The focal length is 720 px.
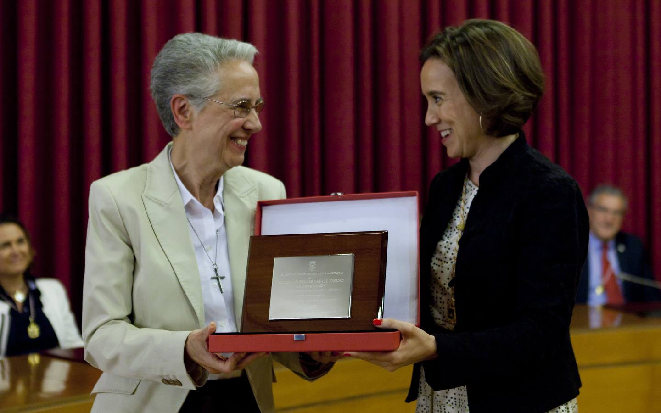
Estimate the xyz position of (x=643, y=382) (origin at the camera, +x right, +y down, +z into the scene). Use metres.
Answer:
(1.37, 0.77, 3.16)

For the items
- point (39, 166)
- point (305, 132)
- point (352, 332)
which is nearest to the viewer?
point (352, 332)

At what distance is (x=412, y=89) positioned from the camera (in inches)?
191

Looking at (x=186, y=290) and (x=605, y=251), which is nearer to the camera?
(x=186, y=290)

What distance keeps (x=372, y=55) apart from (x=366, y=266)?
11.2 feet

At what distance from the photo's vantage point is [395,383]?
9.04ft

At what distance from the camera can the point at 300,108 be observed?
14.9ft

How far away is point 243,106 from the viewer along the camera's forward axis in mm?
1794

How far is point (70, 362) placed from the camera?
262 centimetres

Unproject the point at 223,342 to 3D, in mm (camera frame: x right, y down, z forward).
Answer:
(-214, 273, 1455)

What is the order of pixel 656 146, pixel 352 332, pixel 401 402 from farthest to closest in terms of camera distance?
1. pixel 656 146
2. pixel 401 402
3. pixel 352 332

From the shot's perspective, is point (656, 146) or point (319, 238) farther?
point (656, 146)

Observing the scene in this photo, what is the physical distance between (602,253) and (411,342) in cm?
360

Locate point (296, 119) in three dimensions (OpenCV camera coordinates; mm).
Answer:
(-209, -540, 4492)

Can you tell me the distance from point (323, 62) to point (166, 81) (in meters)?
2.97

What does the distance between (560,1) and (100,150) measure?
3.39 meters

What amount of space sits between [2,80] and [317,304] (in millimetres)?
3001

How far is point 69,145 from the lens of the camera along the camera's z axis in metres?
3.94

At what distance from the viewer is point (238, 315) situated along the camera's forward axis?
5.64 feet

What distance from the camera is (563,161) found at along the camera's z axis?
5336 millimetres

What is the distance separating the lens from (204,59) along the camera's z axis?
1.75m

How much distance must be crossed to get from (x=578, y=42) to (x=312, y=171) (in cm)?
227
